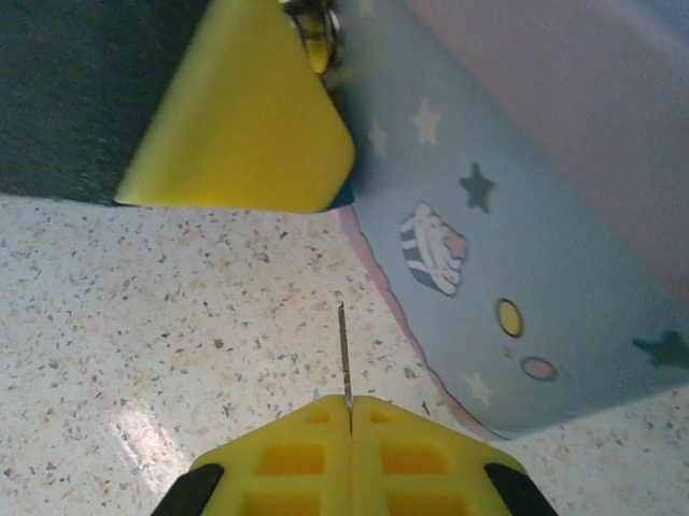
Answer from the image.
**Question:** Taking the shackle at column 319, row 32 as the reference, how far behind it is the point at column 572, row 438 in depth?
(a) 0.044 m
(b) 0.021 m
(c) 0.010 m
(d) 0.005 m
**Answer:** a

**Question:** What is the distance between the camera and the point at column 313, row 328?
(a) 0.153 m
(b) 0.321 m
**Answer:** a

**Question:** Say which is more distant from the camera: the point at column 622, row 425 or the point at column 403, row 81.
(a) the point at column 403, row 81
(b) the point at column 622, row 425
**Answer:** b

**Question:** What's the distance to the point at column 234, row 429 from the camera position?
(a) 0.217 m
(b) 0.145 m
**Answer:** b

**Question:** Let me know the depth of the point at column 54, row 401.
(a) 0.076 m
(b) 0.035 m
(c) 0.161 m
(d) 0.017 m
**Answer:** c

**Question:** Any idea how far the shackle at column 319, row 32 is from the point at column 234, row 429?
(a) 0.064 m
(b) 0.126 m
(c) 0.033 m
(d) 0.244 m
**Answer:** b

